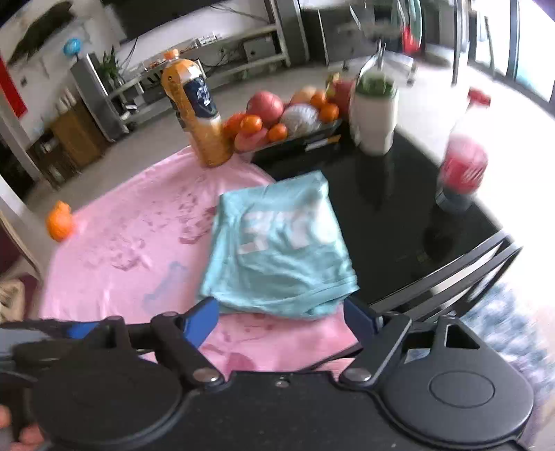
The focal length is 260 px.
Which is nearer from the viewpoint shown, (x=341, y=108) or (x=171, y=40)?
(x=341, y=108)

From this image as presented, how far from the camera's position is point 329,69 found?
1.82 m

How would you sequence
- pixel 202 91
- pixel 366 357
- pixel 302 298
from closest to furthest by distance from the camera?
pixel 366 357, pixel 302 298, pixel 202 91

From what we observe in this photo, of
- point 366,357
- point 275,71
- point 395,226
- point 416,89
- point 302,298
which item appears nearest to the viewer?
point 366,357

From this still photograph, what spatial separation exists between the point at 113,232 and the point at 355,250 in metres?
0.57

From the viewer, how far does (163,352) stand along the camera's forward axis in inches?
2.66

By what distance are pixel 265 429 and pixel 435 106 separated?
1782mm

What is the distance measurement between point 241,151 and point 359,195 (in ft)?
0.86

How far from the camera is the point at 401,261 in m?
0.35

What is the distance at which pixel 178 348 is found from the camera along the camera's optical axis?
0.07 metres

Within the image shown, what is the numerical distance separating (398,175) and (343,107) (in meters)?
0.20

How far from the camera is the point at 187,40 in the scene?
1638 millimetres

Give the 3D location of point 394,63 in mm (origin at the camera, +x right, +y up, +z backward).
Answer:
(872, 1375, -1523)

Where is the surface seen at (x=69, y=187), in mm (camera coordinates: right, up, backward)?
(-2108, 520, -1863)

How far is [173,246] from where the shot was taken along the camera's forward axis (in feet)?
1.54

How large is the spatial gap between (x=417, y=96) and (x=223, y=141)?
4.903ft

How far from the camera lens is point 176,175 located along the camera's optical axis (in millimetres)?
615

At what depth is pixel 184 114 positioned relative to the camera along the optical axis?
0.46 m

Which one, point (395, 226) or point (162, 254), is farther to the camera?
point (162, 254)

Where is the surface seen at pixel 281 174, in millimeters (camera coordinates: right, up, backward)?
(-3, 134, -519)

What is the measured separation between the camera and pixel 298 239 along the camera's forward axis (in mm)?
376

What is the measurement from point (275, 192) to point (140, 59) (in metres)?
2.30

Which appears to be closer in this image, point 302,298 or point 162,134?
point 302,298
